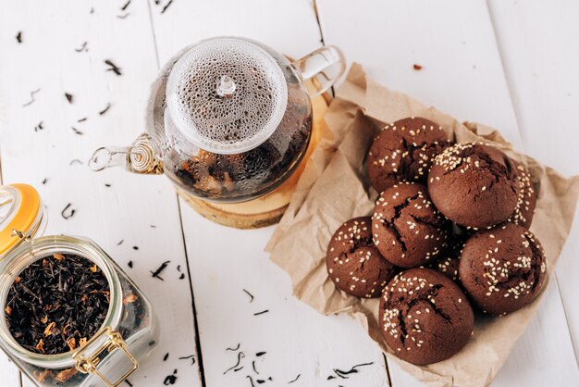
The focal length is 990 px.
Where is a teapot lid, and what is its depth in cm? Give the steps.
Pixel: (226, 95)
Edge pixels: (166, 102), (287, 88)
Size in pixels = √((287 − 166)² + (102 − 88)²) = 122 px
True size ≈ 8.2 cm
Depth = focal length × true size / size in pixels = 990 × 8.2 / 122 = 66.5 cm
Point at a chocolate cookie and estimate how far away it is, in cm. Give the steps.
Pixel: (425, 317)
Edge pixels: (394, 277), (454, 353)
Size in pixels = √((454 − 394)² + (353 − 277)²) = 97 px
True size ≈ 7.1 cm
Depth = focal length × true size / size in pixels = 990 × 7.1 / 97 = 72.5 cm
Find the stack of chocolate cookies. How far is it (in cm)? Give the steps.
Pixel: (438, 239)
Edge pixels: (424, 363), (442, 128)
Size in pixels = √((442 − 424)² + (363 − 128)²) = 236 px
True size ≈ 17.6 cm
Depth = focal length × true size / size in pixels = 990 × 17.6 / 236 = 73.8 cm
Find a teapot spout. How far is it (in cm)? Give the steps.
Pixel: (129, 157)
Edge pixels: (89, 160), (158, 156)
Size in pixels = √((158 − 89)² + (160 − 156)²) = 69 px
True size ≈ 4.9 cm
Depth = focal length × true size / size in pixels = 990 × 4.9 / 69 = 70.3 cm
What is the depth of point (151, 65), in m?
0.828
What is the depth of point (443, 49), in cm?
83.4
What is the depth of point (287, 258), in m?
0.780
